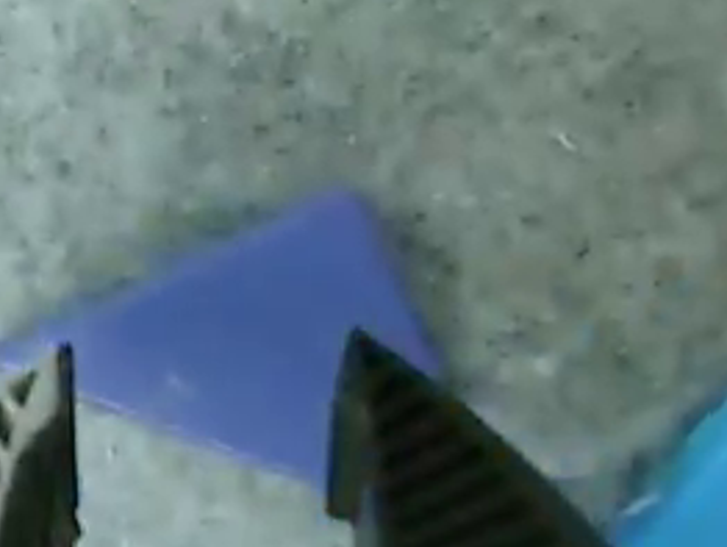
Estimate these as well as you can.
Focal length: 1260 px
Where along the depth axis is the spot at 570,215, counting from the camera? Measure in millimetres.
154
Roughly how much farther back than the spot at 484,451 is the spot at 722,351? Measure in millimetres.
46
Is the spot at 395,248 nearer than 100 mm to the camera or not?
no
